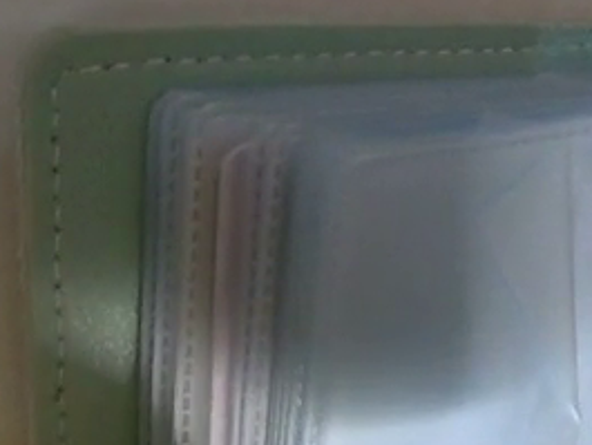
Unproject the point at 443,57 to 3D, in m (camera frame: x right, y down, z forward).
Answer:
(0.017, -0.019, 0.098)

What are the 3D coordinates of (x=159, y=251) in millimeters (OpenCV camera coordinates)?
(-14, 3, 90)

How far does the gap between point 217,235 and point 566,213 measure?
3.9cm

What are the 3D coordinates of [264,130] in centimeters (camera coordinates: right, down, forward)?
(-0.3, -0.8, 8.1)

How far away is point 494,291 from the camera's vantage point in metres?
0.093

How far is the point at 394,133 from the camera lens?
8.2 cm

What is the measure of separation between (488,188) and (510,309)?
0.016 meters

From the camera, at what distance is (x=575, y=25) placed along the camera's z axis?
0.105 metres

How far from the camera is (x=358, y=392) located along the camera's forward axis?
0.293ft

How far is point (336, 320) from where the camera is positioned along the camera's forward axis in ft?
0.279

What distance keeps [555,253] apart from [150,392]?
47 millimetres

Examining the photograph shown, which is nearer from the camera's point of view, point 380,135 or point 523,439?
point 380,135

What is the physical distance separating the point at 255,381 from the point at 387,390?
0.044 feet

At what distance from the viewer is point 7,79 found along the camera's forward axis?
83mm

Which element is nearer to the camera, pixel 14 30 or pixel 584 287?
pixel 14 30

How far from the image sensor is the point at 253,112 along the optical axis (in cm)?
8.3

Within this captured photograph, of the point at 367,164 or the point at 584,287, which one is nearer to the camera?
the point at 367,164

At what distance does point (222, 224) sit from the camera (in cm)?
8.5

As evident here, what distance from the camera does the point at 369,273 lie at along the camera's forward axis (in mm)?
84
